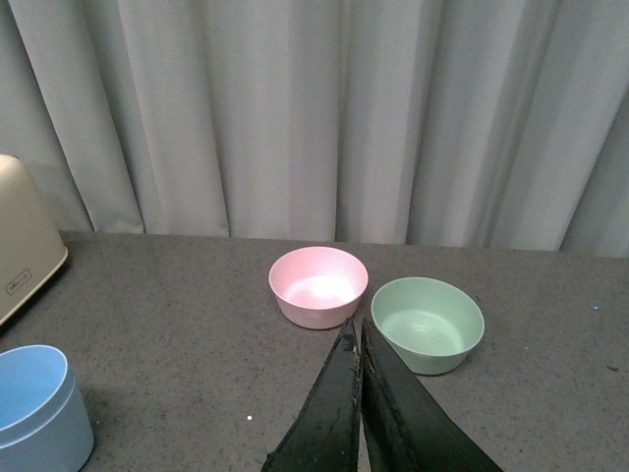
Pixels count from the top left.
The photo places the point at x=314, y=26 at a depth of 17.8 inches.
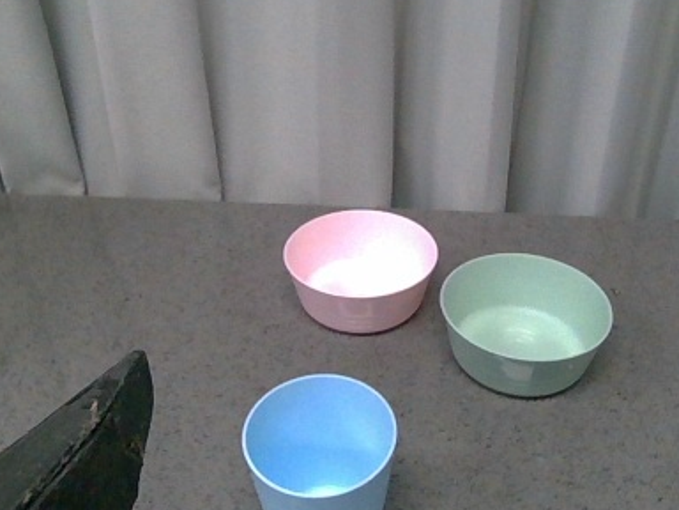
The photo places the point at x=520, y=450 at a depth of 17.4 inches.
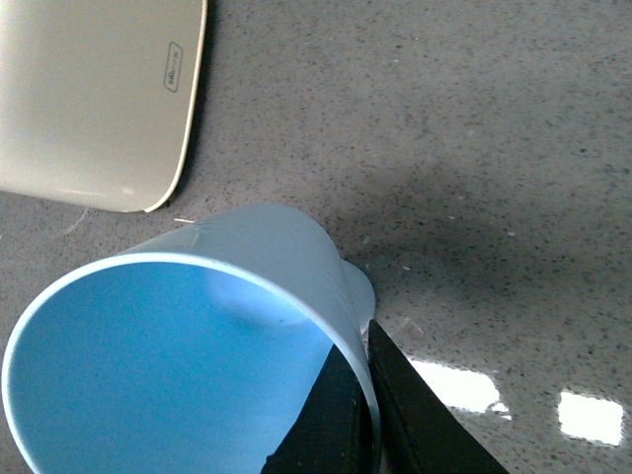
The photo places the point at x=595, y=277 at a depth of 8.6 inches.
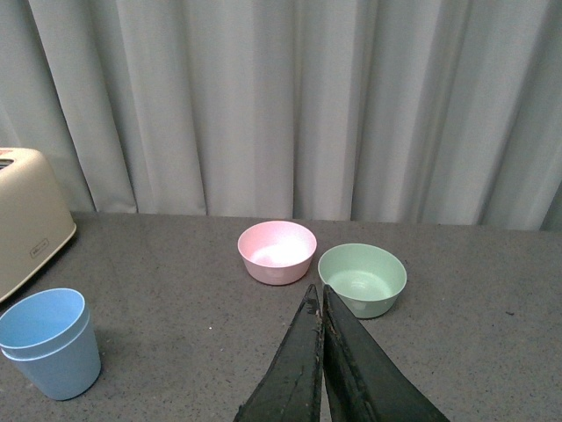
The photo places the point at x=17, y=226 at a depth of 19.3 inches.
